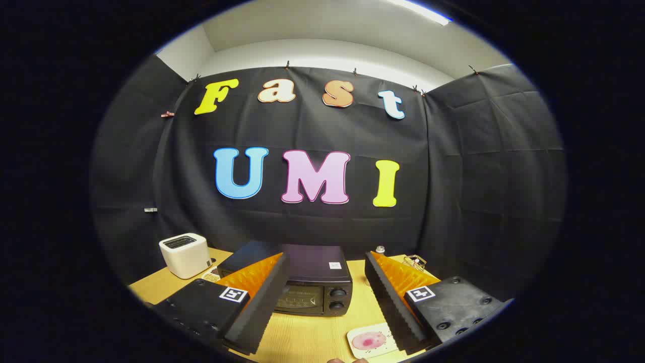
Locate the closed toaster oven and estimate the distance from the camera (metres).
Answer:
[312,282], 0.293 metres

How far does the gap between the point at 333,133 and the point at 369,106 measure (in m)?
0.356

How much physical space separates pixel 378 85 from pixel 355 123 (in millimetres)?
459

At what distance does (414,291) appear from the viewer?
63mm

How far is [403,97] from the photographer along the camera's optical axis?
973 millimetres

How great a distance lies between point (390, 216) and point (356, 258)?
36.3 centimetres

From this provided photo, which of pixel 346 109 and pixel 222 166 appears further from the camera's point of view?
pixel 346 109

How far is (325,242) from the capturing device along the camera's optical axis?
2.884ft

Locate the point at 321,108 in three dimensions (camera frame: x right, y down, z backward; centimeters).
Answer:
(-3.3, -54.2, -87.7)

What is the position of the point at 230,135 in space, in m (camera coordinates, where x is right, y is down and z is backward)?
(-0.551, -0.342, -0.780)

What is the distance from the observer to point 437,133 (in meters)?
0.920

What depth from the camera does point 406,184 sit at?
976mm

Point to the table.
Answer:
[307, 338]

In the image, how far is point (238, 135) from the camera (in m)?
0.790

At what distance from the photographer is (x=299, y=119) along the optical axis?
0.853 m

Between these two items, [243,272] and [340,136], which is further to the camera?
[340,136]

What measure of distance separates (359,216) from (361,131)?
574mm

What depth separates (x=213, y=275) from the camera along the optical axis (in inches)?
16.83
